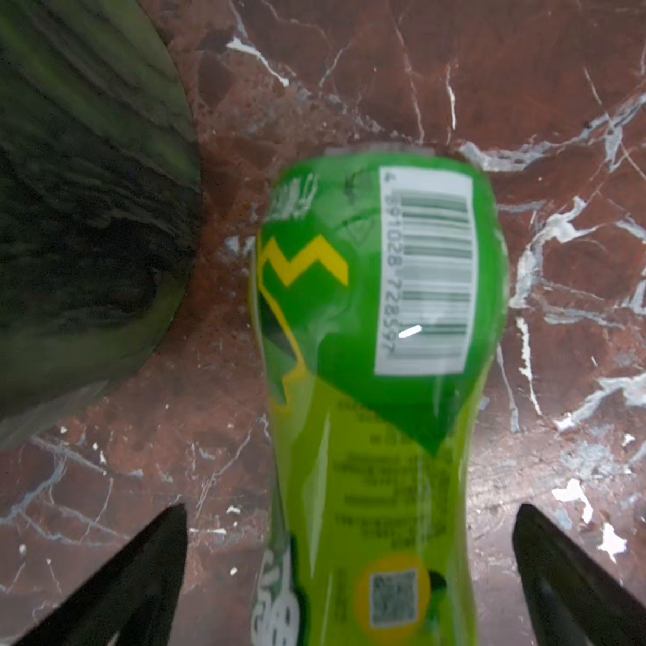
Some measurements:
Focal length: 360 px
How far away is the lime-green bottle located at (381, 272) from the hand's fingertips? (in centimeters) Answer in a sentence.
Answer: From the fingertips, the distance to the lime-green bottle located at (381, 272) comes to 6.5 cm.
